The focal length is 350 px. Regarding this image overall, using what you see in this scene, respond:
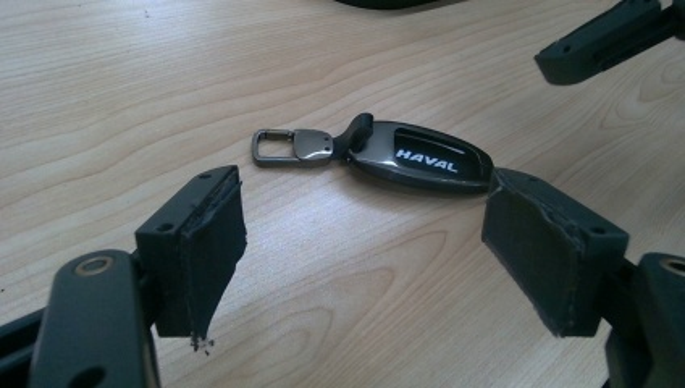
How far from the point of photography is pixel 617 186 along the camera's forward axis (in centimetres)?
24.1

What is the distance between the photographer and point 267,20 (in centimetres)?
23.8

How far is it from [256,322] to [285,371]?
0.074 ft

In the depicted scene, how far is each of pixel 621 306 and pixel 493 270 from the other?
0.123 metres

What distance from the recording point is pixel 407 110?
22.7cm

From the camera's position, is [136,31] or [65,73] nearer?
[65,73]

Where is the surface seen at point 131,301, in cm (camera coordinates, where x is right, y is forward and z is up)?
(-3.7, 6.1, -1.9)

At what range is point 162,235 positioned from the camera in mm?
71

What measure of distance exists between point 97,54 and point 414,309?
216 mm

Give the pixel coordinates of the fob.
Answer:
(420,157)

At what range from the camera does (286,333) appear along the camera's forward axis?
145 mm

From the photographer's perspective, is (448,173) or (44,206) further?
(448,173)

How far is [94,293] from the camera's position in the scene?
0.063 meters

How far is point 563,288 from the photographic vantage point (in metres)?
0.073

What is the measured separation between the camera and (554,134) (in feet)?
0.825

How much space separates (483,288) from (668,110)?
0.914 ft

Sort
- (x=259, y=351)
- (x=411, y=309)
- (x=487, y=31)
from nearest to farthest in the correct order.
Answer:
(x=259, y=351) < (x=411, y=309) < (x=487, y=31)

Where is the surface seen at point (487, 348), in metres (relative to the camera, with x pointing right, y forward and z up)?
(0.068, 0.163, -0.073)
